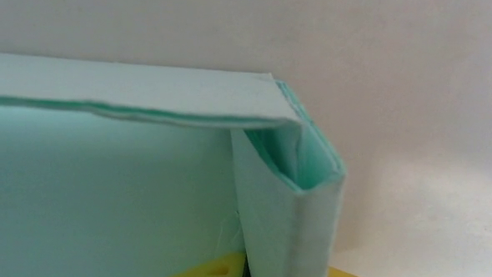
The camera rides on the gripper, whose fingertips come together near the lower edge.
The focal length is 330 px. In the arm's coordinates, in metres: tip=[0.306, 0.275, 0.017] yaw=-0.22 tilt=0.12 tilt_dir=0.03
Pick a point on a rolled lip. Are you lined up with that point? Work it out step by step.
Rolled lip: at (304, 162)
Where the gripper would land: (269, 267)
Offset right in the image ≈ 0.004 m
Offset up in the image ≈ 0.044 m
Image right, in the arm's axes = (cos(yaw), sin(yaw)) = (cos(-0.22), sin(-0.22)) = (0.976, -0.218)
Image up, in the arm's axes = (-sin(yaw), cos(yaw)) = (0.218, 0.976)
Move = offset right × image right + offset up × image up = 0.004 × (0.976, -0.218) + 0.044 × (0.218, 0.976) = (0.013, 0.042) m
Goal = tip + move = (0.306, 0.275) + (0.013, 0.042) = (0.319, 0.317) m
Length of the move = √(0.013² + 0.042²) = 0.044 m
Lined up (within 0.02 m)? 0.044 ≥ 0.02, so no
